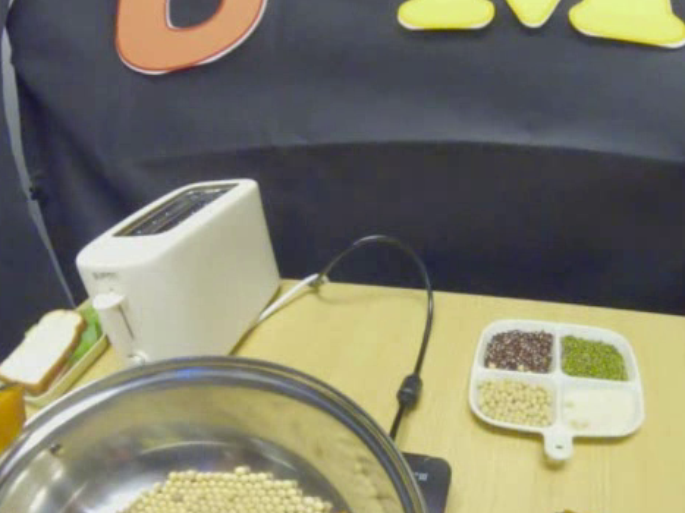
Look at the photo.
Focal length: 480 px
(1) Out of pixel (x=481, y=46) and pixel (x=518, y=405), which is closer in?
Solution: pixel (x=518, y=405)
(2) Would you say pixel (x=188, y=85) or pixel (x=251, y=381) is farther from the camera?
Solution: pixel (x=188, y=85)
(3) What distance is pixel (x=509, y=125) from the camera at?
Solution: 53.7 cm
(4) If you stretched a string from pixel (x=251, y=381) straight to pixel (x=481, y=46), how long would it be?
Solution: 49.6 cm
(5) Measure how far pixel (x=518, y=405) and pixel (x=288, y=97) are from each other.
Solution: 49.7 cm
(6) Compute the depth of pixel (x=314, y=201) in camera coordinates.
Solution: 63.6 cm
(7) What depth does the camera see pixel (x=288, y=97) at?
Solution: 58.7 cm
